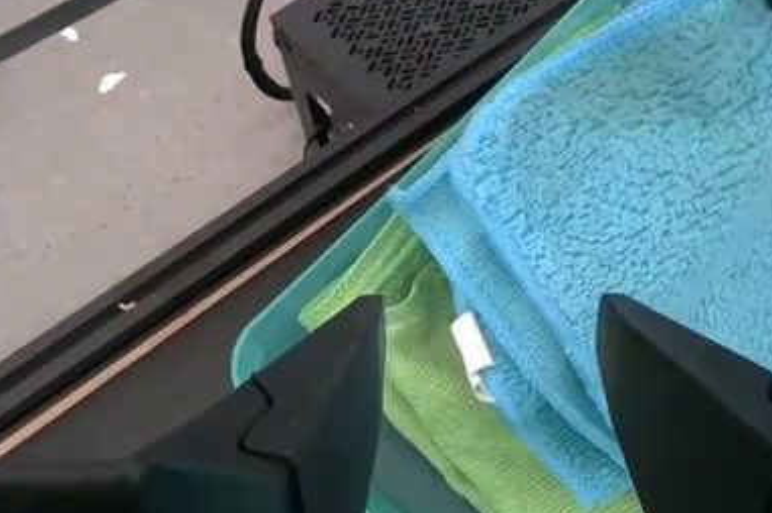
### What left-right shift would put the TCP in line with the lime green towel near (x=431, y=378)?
left 12 mm

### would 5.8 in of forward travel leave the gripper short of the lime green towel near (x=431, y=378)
no

